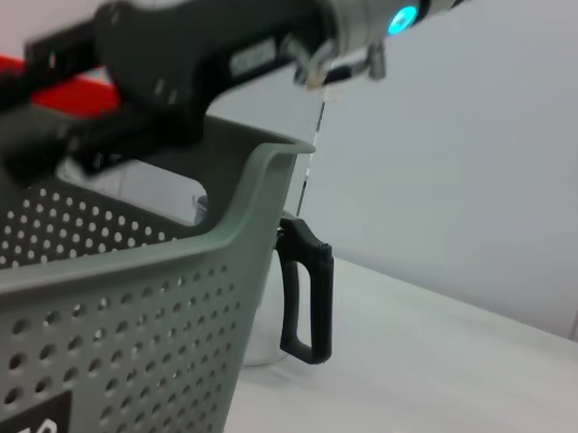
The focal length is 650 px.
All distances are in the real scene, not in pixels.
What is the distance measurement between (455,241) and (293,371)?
38.5 centimetres

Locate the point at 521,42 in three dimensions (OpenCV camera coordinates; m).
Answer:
(0.273, -0.205, 0.771)

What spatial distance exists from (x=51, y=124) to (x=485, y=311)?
0.581 metres

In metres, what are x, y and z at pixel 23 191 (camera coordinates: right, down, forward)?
(-0.164, -0.016, 0.410)

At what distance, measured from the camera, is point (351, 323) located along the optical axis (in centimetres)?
65.3

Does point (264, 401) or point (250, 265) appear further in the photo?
point (264, 401)

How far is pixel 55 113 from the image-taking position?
399 millimetres

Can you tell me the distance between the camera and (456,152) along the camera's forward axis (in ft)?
2.680

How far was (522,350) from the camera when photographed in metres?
0.692

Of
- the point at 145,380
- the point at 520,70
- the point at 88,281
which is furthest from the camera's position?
the point at 520,70

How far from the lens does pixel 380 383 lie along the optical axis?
1.739 feet

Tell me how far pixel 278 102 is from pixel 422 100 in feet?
0.609

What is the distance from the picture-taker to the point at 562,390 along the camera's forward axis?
0.608 metres

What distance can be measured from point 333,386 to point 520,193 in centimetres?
40.6

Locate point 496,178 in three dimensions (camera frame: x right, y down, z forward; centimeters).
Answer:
(25.4, -4.7, 80.1)

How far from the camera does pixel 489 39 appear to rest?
786 mm

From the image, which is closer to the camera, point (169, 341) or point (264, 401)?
point (169, 341)

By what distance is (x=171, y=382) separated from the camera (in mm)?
256

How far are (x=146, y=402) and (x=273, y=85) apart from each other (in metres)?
0.658

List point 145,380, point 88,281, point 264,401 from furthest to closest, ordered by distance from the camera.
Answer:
point 264,401, point 145,380, point 88,281

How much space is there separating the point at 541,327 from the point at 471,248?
0.410 ft

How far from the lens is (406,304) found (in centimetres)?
75.3

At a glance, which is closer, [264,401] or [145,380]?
[145,380]
